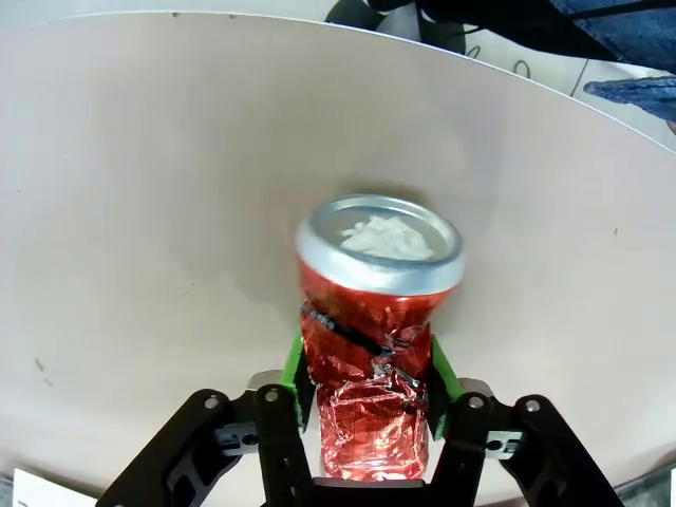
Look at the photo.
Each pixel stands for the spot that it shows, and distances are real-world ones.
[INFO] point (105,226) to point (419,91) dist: 12 cm
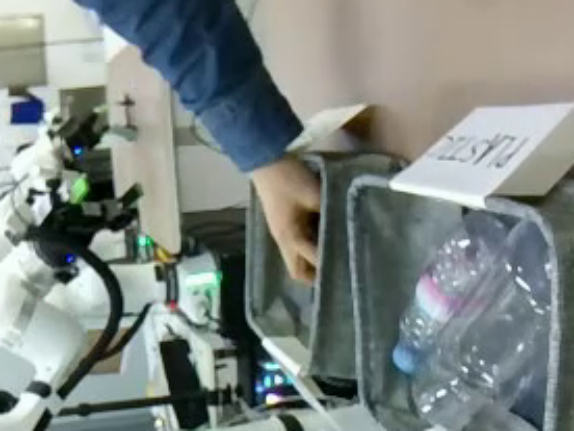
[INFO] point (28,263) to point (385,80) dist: 58 cm
